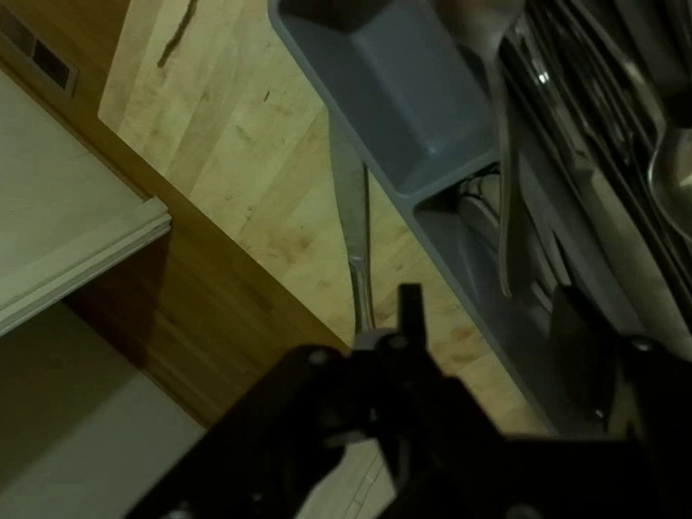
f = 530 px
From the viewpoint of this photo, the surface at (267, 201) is 0.38 m away.
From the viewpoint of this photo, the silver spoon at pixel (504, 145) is 0.23 m away.
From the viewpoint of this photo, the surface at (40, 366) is 2.40 m away.
